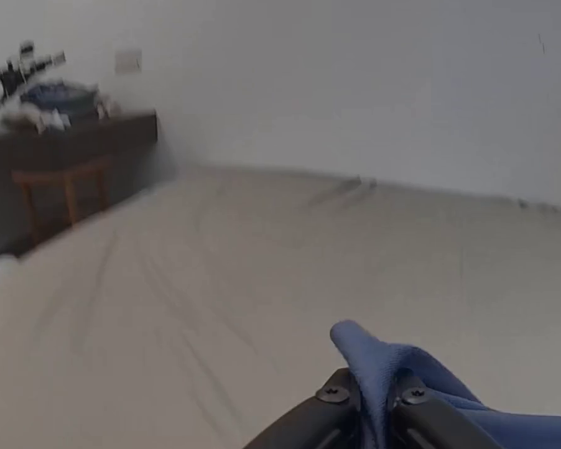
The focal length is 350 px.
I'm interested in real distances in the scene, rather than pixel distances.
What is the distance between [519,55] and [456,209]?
64.8 centimetres

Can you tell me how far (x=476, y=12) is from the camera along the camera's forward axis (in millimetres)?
994

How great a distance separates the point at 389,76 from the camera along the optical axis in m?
1.198

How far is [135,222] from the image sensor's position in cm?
99.7

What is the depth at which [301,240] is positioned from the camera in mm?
898

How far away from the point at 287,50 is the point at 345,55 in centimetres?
23.4

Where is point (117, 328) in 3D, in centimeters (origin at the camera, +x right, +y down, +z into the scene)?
(-29.6, 17.8, 58.4)

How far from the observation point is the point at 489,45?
3.358ft

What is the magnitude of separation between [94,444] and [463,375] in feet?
1.747

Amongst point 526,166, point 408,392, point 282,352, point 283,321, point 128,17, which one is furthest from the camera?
point 128,17

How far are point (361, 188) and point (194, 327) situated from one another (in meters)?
0.900

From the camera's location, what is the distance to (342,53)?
1226mm

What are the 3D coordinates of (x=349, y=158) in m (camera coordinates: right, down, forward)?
(0.266, -0.263, 1.366)

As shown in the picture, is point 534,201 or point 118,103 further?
point 118,103

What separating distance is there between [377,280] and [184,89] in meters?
1.235

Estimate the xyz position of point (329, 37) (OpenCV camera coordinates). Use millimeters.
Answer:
(154, -711, 1218)

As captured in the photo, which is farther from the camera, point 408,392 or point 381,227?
point 381,227

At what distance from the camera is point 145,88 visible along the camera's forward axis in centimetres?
156.3

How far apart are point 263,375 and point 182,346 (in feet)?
0.482

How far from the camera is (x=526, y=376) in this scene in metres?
0.428

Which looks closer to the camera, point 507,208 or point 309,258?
point 309,258

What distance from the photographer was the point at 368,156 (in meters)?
1.337

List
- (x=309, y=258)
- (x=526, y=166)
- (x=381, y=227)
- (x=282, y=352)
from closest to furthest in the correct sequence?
1. (x=282, y=352)
2. (x=309, y=258)
3. (x=381, y=227)
4. (x=526, y=166)
